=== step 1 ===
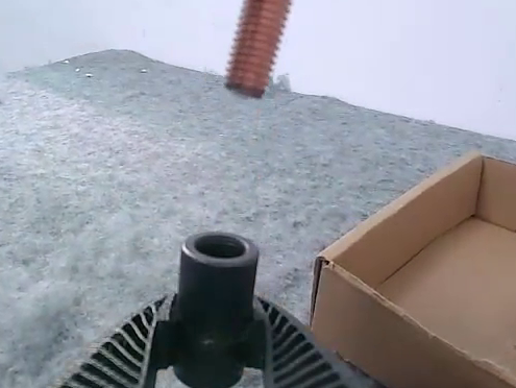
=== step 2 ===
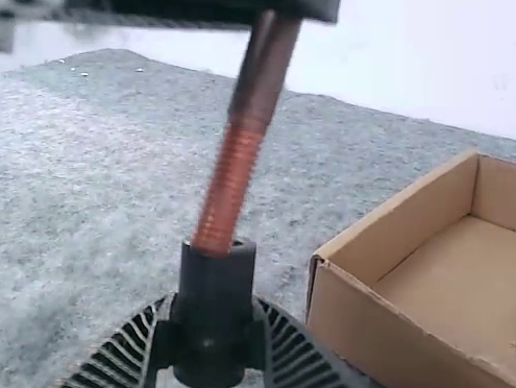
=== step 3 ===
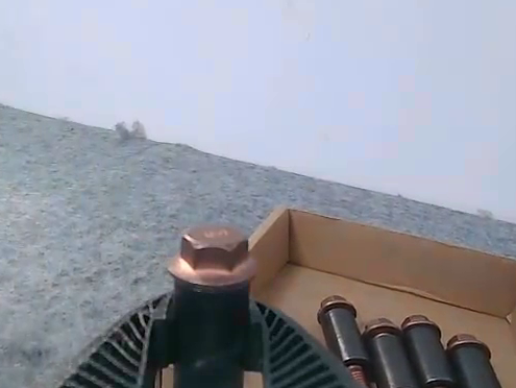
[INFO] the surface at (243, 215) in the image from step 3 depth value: 15.1 inches
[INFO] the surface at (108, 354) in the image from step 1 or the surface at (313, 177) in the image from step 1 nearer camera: The surface at (108, 354) in the image from step 1
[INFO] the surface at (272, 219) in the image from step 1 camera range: 11.4 inches
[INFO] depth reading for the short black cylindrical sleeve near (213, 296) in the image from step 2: 4.3 inches
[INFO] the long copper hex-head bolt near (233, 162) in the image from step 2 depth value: 3.9 inches
